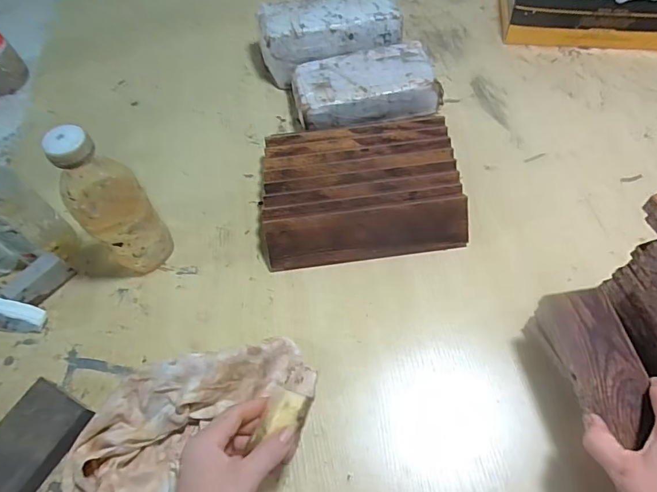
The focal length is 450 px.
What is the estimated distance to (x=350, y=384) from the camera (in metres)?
0.483

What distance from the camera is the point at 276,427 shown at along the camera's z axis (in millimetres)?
382

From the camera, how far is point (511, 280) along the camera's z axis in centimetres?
53.8

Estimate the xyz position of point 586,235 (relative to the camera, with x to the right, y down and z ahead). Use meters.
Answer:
(0.327, -0.013, 0.557)

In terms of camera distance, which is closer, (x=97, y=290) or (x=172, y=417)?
(x=172, y=417)

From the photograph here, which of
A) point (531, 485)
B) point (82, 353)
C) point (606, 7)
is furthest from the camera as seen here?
point (606, 7)

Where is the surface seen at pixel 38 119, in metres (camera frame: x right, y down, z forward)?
(-0.452, -0.198, 0.725)

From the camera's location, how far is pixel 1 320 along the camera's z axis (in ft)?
1.740

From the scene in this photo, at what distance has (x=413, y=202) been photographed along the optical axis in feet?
1.823

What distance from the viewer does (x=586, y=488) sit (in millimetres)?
416

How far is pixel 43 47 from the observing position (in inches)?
32.26

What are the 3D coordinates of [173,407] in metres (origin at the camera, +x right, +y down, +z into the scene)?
(-0.153, 0.160, 0.452)

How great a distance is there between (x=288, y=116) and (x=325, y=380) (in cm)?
41.4

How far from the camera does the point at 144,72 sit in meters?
0.759

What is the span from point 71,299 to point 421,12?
2.490 ft

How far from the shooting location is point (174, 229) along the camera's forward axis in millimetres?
604

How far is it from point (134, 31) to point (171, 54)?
0.124 meters

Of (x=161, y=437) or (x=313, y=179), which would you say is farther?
(x=313, y=179)

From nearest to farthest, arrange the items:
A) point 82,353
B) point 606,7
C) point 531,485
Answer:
point 531,485, point 82,353, point 606,7

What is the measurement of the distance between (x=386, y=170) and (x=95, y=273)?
16.77 inches

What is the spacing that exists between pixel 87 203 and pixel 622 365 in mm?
525

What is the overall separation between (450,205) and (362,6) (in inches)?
13.78

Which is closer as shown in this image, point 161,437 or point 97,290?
point 161,437
